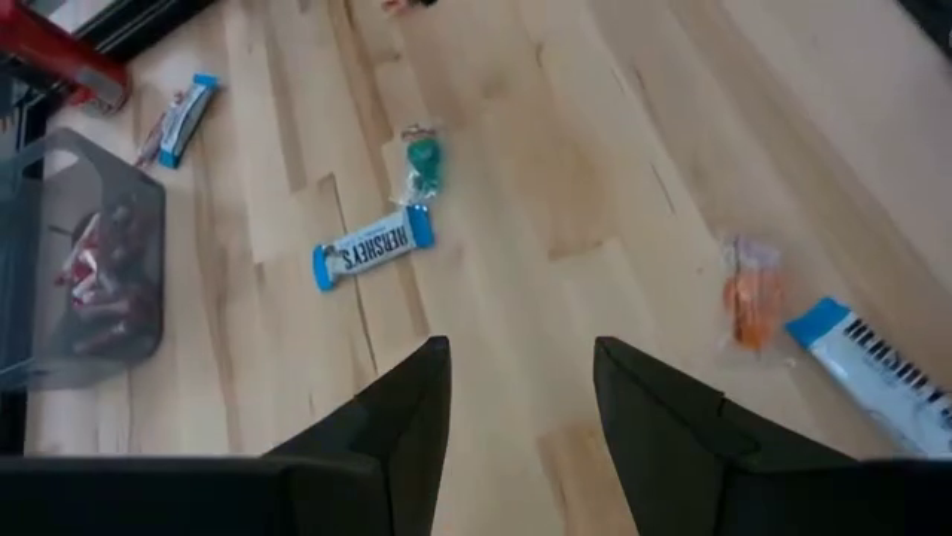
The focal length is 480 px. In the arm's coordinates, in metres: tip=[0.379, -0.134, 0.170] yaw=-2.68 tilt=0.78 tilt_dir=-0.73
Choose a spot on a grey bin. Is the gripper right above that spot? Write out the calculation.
Grey bin: pixel (75, 340)
Spot straight below the gripper: (609, 413)
Gap right in the image ≈ -0.369 m
Gap up in the image ≈ 0.055 m
Image right, in the arm's axes = (cos(yaw), sin(yaw)) = (cos(-2.68), sin(-2.68)) = (-0.895, -0.445)
Image up, in the arm's axes = (-sin(yaw), cos(yaw)) = (0.445, -0.895)
Move = gap right * image right + gap up * image up = -0.369 * (-0.895, -0.445) + 0.055 * (0.445, -0.895) = (0.355, 0.115) m
New position = tip + move = (0.379, -0.134) + (0.355, 0.115) = (0.734, -0.019) m
Length of the move = sqrt(0.355^2 + 0.115^2) = 0.373 m
Lined up (within 0.02 m)? 0.373 >= 0.02, so no
